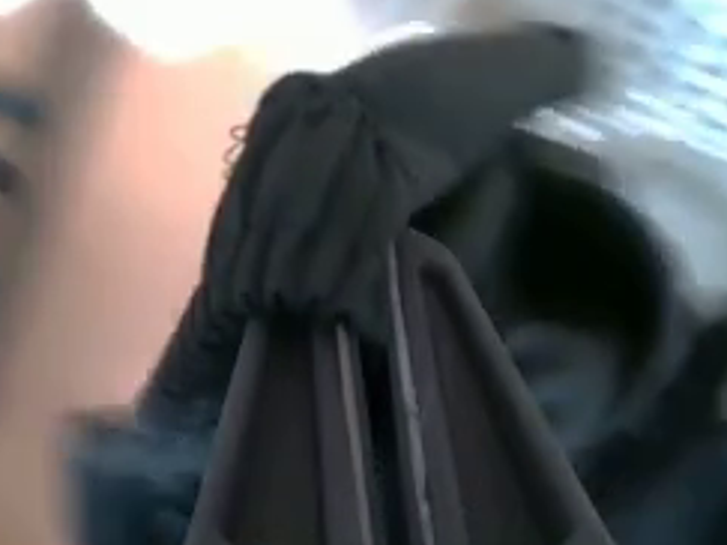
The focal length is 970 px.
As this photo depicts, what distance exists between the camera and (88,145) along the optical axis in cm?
87.7

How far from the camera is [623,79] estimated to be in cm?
74.9

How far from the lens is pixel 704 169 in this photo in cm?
83.3

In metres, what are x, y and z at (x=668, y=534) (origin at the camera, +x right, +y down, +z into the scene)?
(0.150, 0.130, 0.493)

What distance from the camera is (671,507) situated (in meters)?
0.497

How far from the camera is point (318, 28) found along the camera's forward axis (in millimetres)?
800

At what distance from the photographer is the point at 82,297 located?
0.844 metres

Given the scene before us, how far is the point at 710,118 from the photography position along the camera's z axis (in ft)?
2.557

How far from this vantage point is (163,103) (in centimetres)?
89.1

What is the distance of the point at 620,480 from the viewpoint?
50.6 centimetres
